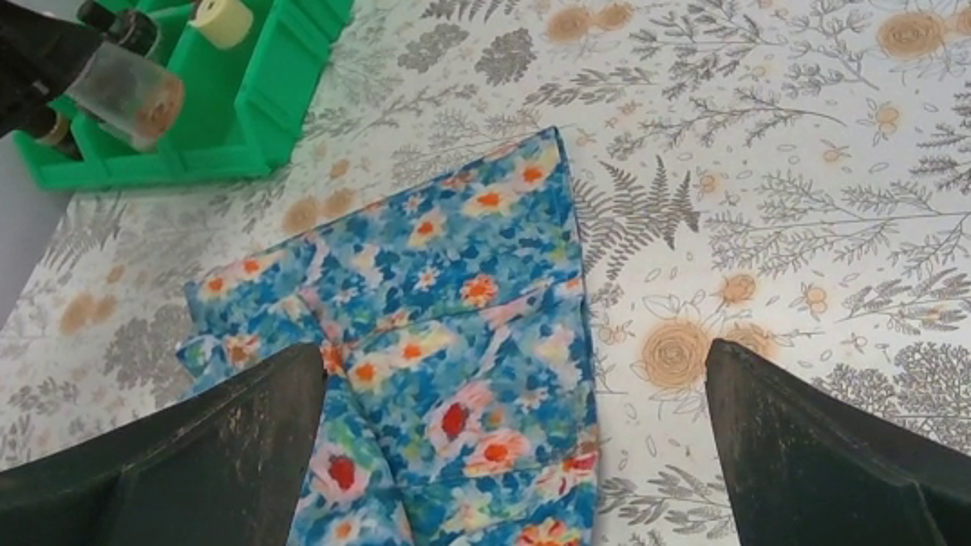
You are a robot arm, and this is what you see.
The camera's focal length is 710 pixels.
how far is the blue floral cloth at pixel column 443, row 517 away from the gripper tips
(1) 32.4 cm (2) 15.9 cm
(1) 32.4 cm

